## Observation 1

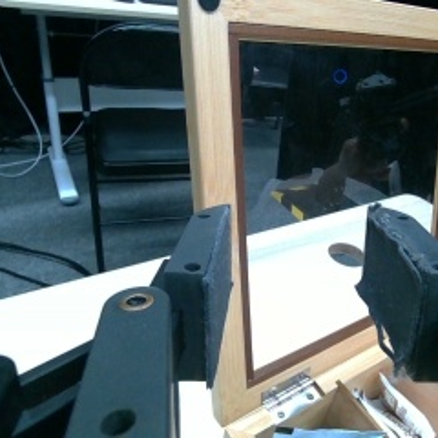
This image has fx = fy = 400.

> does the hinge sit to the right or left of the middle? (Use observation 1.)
Right.
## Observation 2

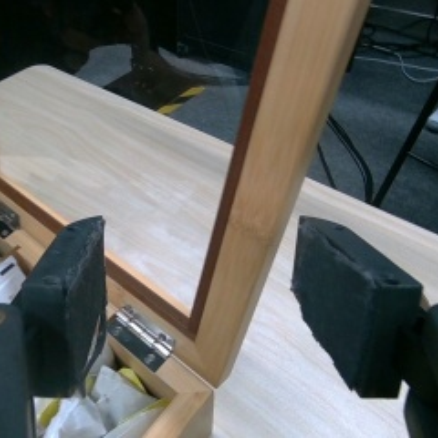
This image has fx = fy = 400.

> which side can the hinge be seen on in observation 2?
Left.
